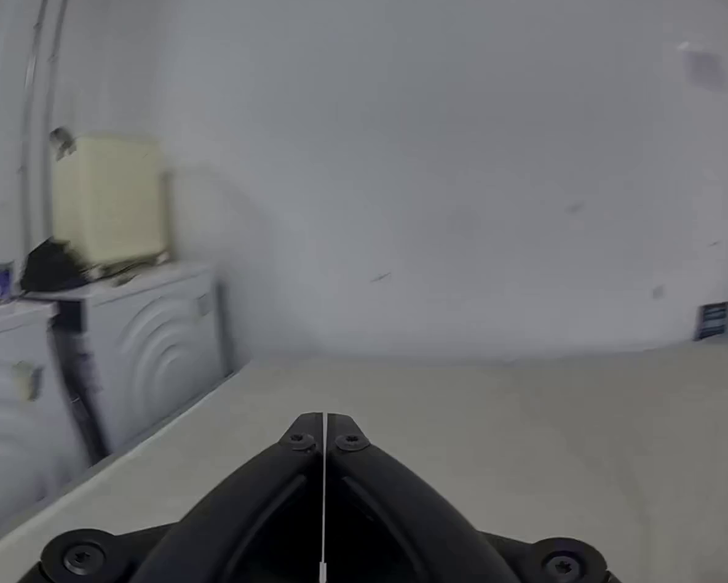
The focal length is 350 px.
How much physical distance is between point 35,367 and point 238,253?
0.863m

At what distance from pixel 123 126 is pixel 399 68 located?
4.456ft

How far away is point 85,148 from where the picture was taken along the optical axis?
2.669ft

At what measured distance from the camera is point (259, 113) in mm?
1142

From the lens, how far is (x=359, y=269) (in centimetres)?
117.7

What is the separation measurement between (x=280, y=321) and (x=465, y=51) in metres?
1.162

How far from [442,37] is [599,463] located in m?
1.224

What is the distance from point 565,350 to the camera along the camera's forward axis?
1.052 meters

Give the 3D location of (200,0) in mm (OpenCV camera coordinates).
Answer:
(-707, -1298, 1074)

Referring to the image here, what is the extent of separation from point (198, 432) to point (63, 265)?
26.51 inches

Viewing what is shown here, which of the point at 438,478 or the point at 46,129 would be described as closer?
the point at 438,478

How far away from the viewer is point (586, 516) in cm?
40.9

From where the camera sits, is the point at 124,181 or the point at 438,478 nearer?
the point at 438,478

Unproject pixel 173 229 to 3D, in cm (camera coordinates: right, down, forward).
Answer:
(-82.7, -26.2, 135.7)

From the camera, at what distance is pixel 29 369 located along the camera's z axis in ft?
1.656

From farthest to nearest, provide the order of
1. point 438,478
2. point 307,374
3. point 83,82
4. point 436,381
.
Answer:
point 83,82, point 307,374, point 436,381, point 438,478

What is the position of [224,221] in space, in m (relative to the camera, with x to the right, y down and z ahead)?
(-0.544, -0.269, 1.277)

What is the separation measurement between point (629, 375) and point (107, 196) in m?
1.707

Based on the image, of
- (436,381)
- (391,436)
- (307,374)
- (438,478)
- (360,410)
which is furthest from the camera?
(307,374)

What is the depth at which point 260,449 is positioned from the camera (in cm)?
66.0

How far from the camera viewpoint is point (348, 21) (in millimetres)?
979

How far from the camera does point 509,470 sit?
55.6 centimetres

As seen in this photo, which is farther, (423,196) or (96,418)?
(423,196)
